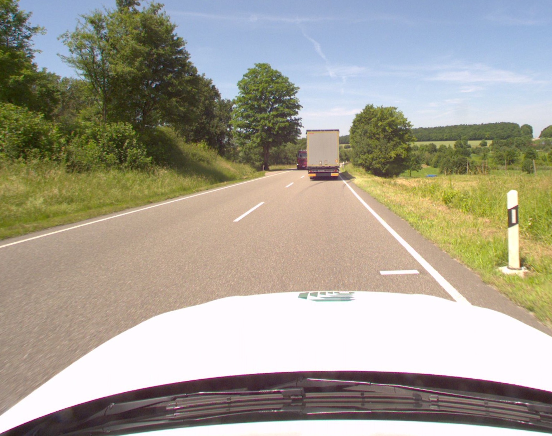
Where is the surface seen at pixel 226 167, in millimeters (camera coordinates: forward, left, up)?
(38028, 5169, 5497)

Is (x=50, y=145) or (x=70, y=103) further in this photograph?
(x=70, y=103)

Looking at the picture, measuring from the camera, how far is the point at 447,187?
37.1 feet

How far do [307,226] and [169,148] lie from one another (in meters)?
29.9

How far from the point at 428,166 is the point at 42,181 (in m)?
15.0

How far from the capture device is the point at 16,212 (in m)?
11.0

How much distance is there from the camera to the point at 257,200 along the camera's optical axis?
546 inches

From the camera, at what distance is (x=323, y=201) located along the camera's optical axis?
42.3 ft

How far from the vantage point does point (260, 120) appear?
2313 inches

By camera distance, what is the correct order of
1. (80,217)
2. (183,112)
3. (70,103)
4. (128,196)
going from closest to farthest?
1. (80,217)
2. (128,196)
3. (183,112)
4. (70,103)

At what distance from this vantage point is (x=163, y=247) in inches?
268

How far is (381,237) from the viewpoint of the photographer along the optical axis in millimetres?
6632

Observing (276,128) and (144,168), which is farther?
(276,128)

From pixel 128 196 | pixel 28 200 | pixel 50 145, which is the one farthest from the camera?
pixel 50 145

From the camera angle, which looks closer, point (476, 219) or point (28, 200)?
point (476, 219)

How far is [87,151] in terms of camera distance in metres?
21.6

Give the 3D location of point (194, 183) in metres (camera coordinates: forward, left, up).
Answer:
(24.28, 5.33, 2.38)

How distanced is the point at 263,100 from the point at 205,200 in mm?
48872

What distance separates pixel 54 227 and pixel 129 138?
1522 centimetres

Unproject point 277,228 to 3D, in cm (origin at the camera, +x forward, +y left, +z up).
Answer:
(813, -8, -21)

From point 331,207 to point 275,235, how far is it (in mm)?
4279

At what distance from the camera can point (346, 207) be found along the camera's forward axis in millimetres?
10990

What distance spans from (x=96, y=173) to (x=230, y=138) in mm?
46609
